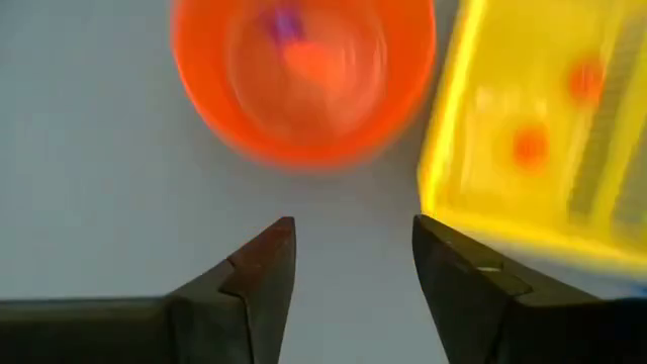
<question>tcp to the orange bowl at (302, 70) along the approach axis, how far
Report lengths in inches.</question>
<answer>4.1 in</answer>
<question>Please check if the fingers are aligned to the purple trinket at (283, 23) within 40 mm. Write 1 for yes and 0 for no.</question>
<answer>0</answer>
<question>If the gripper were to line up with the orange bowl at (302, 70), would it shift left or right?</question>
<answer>left</answer>
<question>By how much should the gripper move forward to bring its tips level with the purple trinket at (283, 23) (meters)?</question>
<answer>0.108 m</answer>
